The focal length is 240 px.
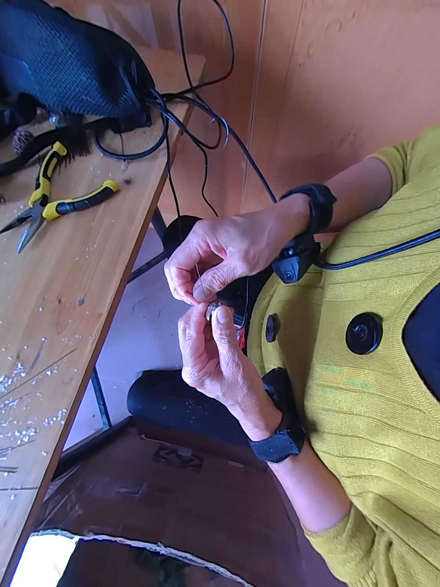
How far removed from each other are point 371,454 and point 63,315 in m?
0.34

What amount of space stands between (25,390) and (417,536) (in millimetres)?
358

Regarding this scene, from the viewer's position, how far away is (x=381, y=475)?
0.627ft

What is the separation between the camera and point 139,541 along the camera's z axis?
0.38 metres

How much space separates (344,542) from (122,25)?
83.1 cm

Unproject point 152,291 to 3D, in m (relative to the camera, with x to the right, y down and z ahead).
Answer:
(-0.296, -0.003, 1.006)

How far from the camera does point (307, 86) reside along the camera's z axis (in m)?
0.47

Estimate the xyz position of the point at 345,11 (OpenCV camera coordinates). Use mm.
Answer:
(186, -421, 374)

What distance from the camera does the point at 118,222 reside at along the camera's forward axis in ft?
1.00

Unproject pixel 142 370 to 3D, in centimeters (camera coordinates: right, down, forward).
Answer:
(-32.2, 31.7, 94.1)

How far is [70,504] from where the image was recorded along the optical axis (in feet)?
1.44

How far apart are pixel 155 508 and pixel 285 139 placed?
2.750 feet

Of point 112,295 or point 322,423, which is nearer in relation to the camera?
point 322,423

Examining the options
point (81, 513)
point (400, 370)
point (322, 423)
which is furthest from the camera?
point (81, 513)

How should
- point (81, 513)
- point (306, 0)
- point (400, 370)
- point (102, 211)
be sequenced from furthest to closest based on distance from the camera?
point (81, 513) → point (306, 0) → point (102, 211) → point (400, 370)

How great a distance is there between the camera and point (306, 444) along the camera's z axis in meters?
0.24

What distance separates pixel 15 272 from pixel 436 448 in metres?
0.44

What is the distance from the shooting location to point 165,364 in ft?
3.18

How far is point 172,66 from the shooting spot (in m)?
0.38

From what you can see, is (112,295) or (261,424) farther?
(112,295)

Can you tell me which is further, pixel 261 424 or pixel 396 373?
pixel 261 424

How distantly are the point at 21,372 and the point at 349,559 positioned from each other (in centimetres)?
37.9

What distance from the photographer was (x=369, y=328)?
0.674 feet
